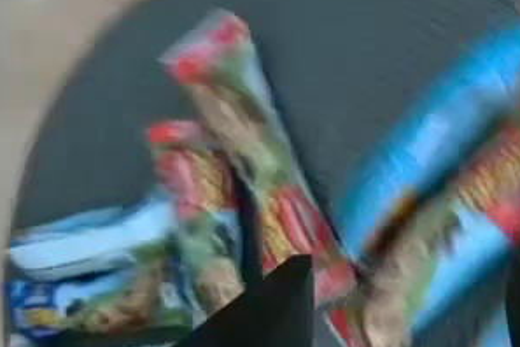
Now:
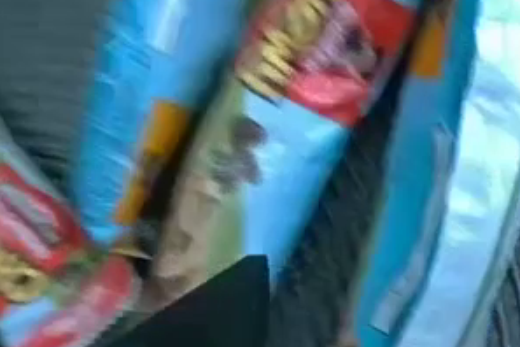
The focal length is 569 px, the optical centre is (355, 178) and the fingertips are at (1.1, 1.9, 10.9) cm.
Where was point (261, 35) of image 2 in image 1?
[477, 171]
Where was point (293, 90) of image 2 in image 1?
[488, 211]
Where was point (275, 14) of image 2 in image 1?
[489, 163]
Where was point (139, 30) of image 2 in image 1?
[407, 143]
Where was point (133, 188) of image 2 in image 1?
[375, 232]
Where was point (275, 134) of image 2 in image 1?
[471, 234]
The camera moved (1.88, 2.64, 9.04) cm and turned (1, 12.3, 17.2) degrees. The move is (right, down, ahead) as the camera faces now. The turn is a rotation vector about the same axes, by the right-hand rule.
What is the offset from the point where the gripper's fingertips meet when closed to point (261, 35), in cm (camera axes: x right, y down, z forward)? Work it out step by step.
Match in image 1: (477, 171)
Lens distortion: small
Without the rotation = (477, 171) rotated by (-1, -12.3, -17.2) degrees = (349, 164)
Shift in y = 164 - 35 = 129 px
Pixels from centre = 164 - 178 = -14 px
Depth = (focal length × move down - pixels from centre × move ahead) / shift = (569 × 2.64 - (-14) × 9.04) / 129 = (1502.16 - (-126.56)) / 129 = 1628.72 / 129 = 12.6 cm
Right of the camera = (x - centre x) × depth / focal length = (261 - 355) × 12.6 / 569 = -2.1 cm
Down from the camera = (y - centre y) × depth / focal length = (35 - 178) × 12.6 / 569 = -3.2 cm
From the fingertips = (right, down, depth) - fingertips = (-2.1, -3.2, 12.6) - (1.1, 1.9, 10.9) = (-3.2, -5.1, 1.7) cm
Would the fingertips close on that exact spot? no
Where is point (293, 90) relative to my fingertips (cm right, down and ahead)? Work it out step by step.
Match in image 1: (488, 211)
Lens distortion: small
Without the rotation = (488, 211) rotated by (-1, -12.3, -17.2) degrees = (370, 198)
Shift in y = 198 - 90 = 108 px
Pixels from centre = 198 - 178 = 20 px
Depth = (focal length × move down - pixels from centre × move ahead) / shift = (569 × 2.64 - 20 × 9.04) / 108 = (1502.16 - 180.8) / 108 = 1321.36 / 108 = 12.2 cm
Right of the camera = (x - centre x) × depth / focal length = (293 - 355) × 12.2 / 569 = -1.3 cm
Down from the camera = (y - centre y) × depth / focal length = (90 - 178) × 12.2 / 569 = -1.9 cm
From the fingertips = (right, down, depth) - fingertips = (-1.3, -1.9, 12.2) - (1.1, 1.9, 10.9) = (-2.4, -3.8, 1.3) cm
Would the fingertips close on that exact spot? no
